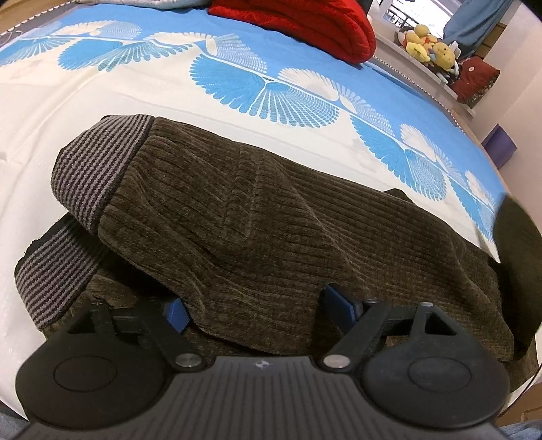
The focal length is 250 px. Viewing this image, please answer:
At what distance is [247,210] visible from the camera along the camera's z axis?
16.8cm

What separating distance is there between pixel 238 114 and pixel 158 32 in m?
0.36

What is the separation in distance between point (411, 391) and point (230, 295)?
4.67 inches

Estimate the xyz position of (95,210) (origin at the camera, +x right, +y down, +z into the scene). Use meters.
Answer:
(-0.085, -0.009, 0.107)

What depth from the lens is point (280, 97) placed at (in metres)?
0.37

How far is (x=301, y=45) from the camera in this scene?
63.0 centimetres

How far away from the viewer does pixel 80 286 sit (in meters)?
0.12

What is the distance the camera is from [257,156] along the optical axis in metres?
0.20

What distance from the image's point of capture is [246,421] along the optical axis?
40mm

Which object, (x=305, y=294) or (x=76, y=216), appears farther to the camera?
(x=305, y=294)

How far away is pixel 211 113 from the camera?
290mm

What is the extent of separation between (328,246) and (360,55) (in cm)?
82.6

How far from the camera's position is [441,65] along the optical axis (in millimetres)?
1012

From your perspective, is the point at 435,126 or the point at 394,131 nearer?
the point at 394,131

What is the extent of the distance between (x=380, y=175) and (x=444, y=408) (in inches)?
14.27

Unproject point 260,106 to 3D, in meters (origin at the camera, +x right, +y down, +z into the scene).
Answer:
(-0.005, -0.175, 0.336)

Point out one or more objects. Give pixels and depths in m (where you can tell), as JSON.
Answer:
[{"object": "red quilted blanket", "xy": [305, 24], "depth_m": 0.610}, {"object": "brown ribbed corduroy pants", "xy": [257, 216], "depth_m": 0.169}, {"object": "bed", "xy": [84, 91], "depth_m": 0.237}, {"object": "purple box", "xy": [500, 145]}]

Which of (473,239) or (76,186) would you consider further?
(473,239)
